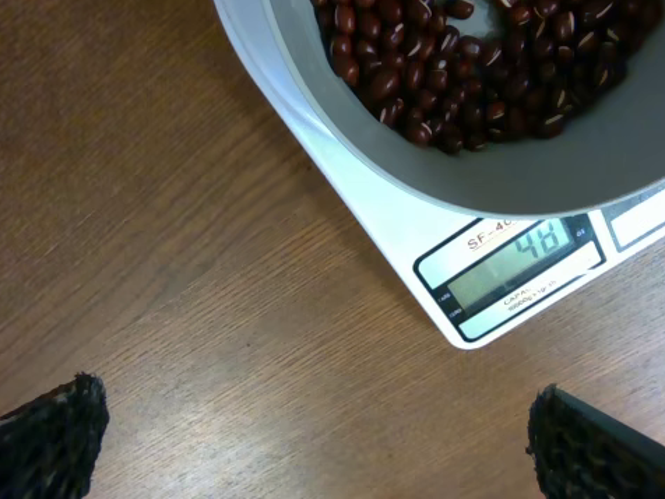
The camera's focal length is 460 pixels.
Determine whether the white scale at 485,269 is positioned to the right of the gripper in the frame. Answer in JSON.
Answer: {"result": true}
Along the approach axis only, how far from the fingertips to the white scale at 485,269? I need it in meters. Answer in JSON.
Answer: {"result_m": 0.091}
